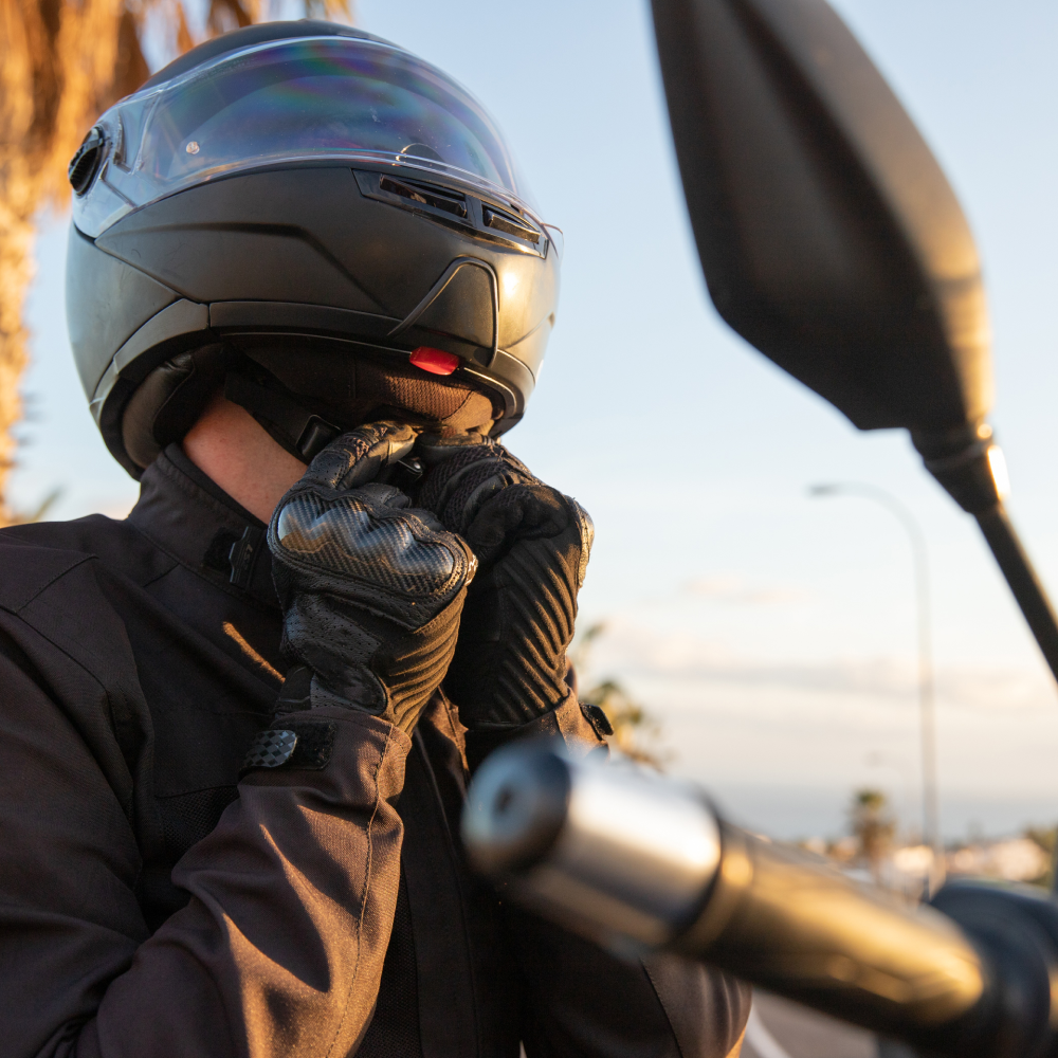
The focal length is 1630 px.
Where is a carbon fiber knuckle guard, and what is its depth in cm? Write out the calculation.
Location: (368, 546)
Edges: (273, 521), (470, 571)
Size in the image = sqrt((470 - 273)^2 + (571 - 521)^2) = 203 px
True size: about 11.1 cm
Distance = focal length * true size / size in the image = 1630 * 11.1 / 203 = 89.1 cm
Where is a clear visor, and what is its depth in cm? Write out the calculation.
Location: (293, 123)
Edges: (109, 139), (480, 107)
Size in the image = sqrt((480 - 109)^2 + (139 - 107)^2) = 372 px
True size: about 24.8 cm
Distance = focal length * true size / size in the image = 1630 * 24.8 / 372 = 108.7 cm
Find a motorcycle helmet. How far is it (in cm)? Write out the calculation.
Location: (304, 249)
Edges: (71, 240), (558, 253)
Size in the image = sqrt((558 - 71)^2 + (253 - 240)^2) = 487 px
True size: about 31.5 cm
Distance = focal length * true size / size in the image = 1630 * 31.5 / 487 = 105.4 cm
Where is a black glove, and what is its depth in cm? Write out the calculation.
Location: (365, 584)
Edges: (352, 434), (378, 715)
Size in the image = sqrt((378 - 352)^2 + (715 - 434)^2) = 282 px
True size: about 15.5 cm
Distance = focal length * true size / size in the image = 1630 * 15.5 / 282 = 89.6 cm
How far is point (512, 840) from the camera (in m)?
0.49
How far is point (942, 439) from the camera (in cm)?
61.7
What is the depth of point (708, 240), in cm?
58.7
